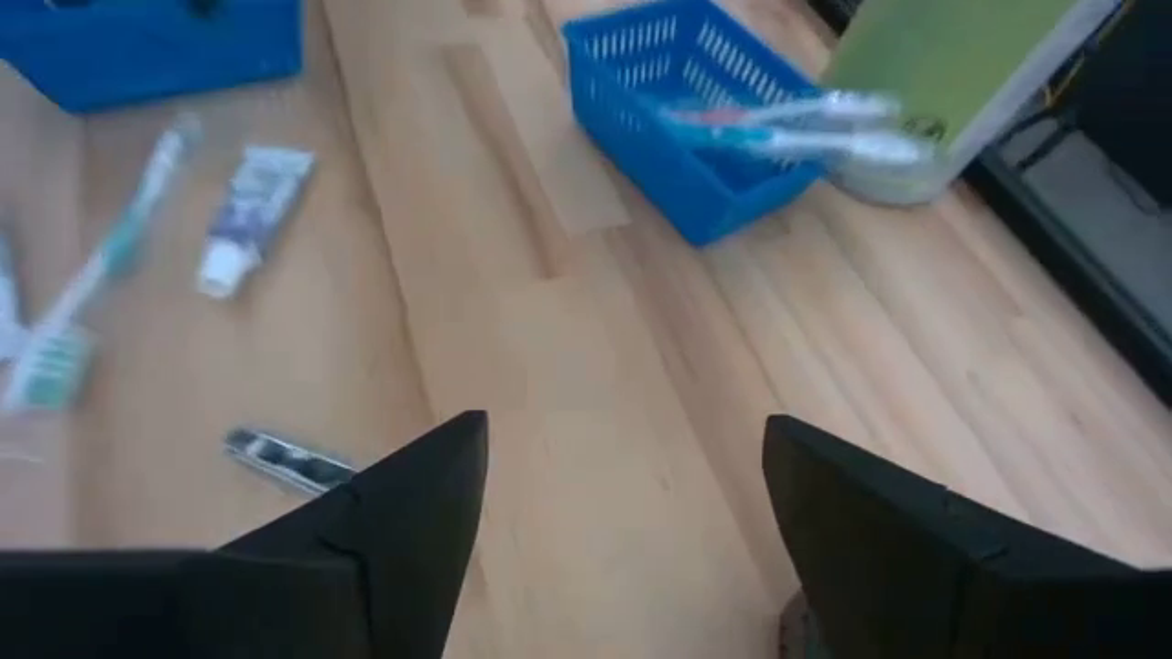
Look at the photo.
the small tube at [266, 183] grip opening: 2.8 cm
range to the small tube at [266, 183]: 30.3 cm
